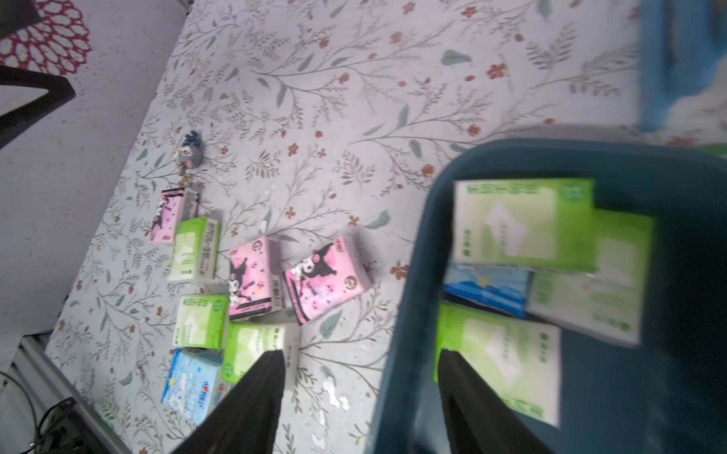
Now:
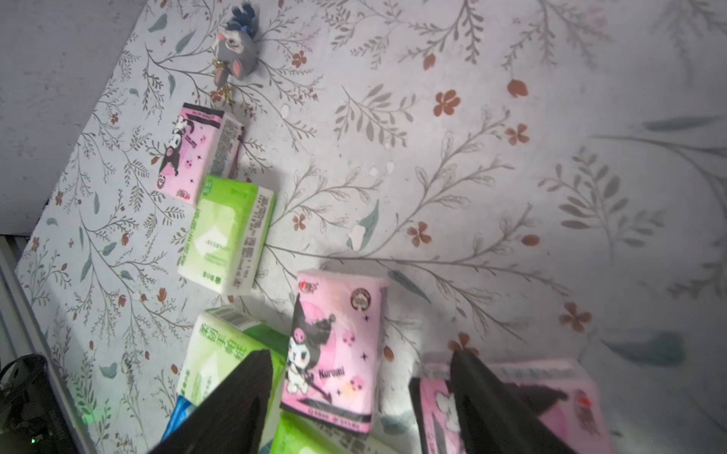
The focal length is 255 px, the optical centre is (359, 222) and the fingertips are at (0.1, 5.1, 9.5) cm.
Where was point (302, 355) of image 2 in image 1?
[235, 285]
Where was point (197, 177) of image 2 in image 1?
[173, 225]
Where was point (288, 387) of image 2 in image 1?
[230, 305]
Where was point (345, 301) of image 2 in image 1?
[250, 249]
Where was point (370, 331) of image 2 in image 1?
[263, 258]
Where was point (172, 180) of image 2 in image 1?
[159, 232]
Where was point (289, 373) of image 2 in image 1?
[230, 298]
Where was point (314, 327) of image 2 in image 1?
[238, 268]
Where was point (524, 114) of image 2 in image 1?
[323, 144]
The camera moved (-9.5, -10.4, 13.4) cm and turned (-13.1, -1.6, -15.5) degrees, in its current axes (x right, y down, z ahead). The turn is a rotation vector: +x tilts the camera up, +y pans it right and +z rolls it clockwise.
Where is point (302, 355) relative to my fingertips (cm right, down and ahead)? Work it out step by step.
Same point in image 1: (235, 285)
Lens distortion: small
Corrected for the turn = (235, 285) rotated by (13.1, 1.6, 15.5) degrees = (241, 193)
Shift in y = 193 - 355 = -162 px
Pixels from centre = 193 - 222 = -29 px
Depth = (focal length · move down - pixels from centre · move ahead) / shift = (255 · (-10.4) - (-29) · 13.4) / (-162) = (-2652 - (-388.6)) / (-162) = -2263.4 / (-162) = 14.0 cm
Right of the camera ≈ -3.1 cm
Down from the camera ≈ 6.8 cm
Offset = (right, down, depth) - fingertips = (-3.1, 6.8, 14.0) - (0.1, 5.1, 9.5) = (-3.2, 1.7, 4.5) cm
Is that point where the fingertips would close? no
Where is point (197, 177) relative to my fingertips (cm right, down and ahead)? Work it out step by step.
Same point in image 1: (173, 225)
Lens distortion: small
Corrected for the turn = (173, 225) rotated by (13.1, 1.6, 15.5) degrees = (189, 116)
Shift in y = 116 - 177 = -61 px
Pixels from centre = 116 - 222 = -106 px
Depth = (focal length · move down - pixels from centre · move ahead) / shift = (255 · (-10.4) - (-106) · 13.4) / (-61) = (-2652 - (-1420.4)) / (-61) = -1231.6 / (-61) = 20.2 cm
Right of the camera ≈ -12.9 cm
Down from the camera ≈ -3.3 cm
Offset = (right, down, depth) - fingertips = (-12.9, -3.3, 20.2) - (0.1, 5.1, 9.5) = (-13.0, -8.4, 10.7) cm
Is that point where the fingertips would close? no
